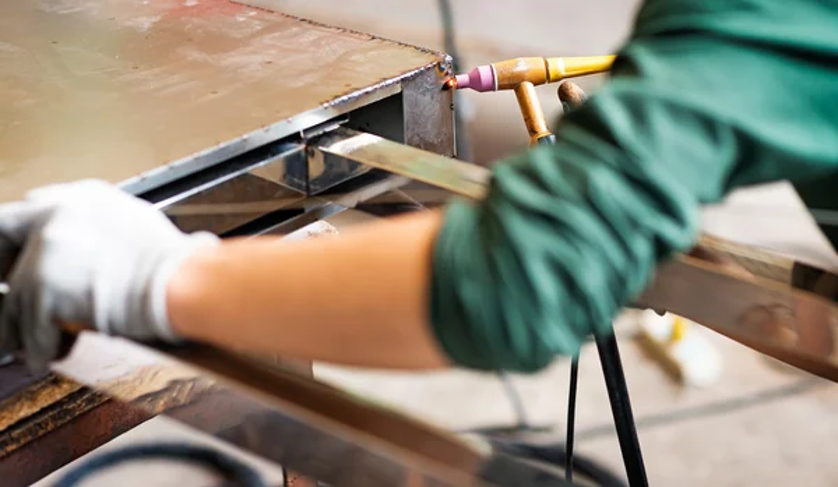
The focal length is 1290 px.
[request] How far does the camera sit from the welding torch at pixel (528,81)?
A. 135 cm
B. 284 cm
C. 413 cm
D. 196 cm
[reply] A
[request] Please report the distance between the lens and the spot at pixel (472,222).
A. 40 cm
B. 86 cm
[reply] B
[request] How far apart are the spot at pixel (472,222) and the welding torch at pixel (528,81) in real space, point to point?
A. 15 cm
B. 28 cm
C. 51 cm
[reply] C
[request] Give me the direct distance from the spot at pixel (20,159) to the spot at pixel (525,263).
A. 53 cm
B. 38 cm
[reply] A
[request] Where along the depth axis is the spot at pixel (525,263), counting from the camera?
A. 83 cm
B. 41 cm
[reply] A
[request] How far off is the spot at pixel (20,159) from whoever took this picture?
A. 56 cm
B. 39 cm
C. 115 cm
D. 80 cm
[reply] C
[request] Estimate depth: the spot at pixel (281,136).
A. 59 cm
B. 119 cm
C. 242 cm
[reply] B
